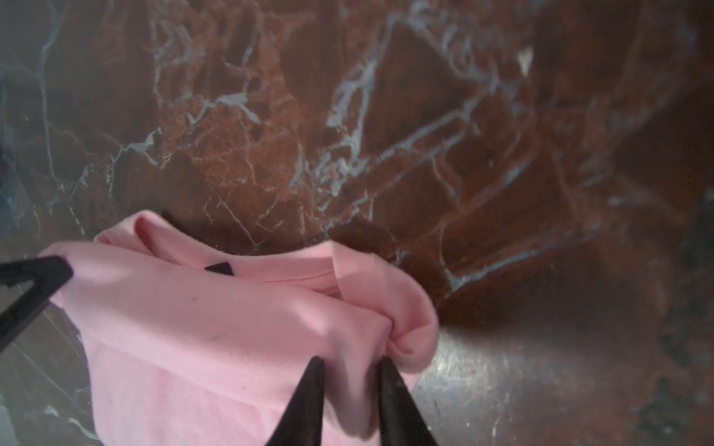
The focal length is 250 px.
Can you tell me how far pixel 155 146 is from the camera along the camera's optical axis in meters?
0.161

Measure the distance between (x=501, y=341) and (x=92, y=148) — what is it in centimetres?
28.7

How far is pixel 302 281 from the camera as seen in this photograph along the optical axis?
0.125m

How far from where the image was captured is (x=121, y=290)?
0.141 m

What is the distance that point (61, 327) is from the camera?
281 millimetres

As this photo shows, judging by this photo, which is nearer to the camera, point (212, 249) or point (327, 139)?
point (327, 139)

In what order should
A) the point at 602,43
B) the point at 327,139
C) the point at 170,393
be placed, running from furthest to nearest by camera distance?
the point at 170,393, the point at 327,139, the point at 602,43

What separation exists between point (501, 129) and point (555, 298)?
0.059 metres

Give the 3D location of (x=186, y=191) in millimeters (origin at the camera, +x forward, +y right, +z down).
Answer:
(156, -100, -19)

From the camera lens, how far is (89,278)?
0.490 ft

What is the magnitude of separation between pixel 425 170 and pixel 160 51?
0.163 meters

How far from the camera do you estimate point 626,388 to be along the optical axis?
0.085 metres

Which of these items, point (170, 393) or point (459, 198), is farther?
point (170, 393)

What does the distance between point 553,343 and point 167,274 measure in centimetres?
17.9

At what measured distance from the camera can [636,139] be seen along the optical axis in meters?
0.074

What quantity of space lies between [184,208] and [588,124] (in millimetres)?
197

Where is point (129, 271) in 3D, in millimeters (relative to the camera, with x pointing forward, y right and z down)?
(143, -124, 25)

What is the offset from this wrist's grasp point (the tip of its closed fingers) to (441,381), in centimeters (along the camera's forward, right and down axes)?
(1.6, 4.2, 1.4)

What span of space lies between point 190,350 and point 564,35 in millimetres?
181

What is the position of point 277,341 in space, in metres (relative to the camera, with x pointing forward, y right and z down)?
(0.104, -0.029, 0.045)

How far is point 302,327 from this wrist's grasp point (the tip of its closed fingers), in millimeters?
22

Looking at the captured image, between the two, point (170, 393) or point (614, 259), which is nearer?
point (614, 259)

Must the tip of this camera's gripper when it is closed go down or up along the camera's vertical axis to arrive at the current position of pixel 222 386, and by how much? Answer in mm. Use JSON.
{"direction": "down", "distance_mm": 18}

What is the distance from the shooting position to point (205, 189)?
0.150m

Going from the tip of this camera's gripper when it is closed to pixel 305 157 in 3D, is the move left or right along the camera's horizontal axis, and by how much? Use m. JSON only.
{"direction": "left", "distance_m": 0.019}

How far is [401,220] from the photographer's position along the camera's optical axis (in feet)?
0.347

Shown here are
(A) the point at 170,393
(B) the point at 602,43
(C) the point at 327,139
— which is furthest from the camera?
(A) the point at 170,393
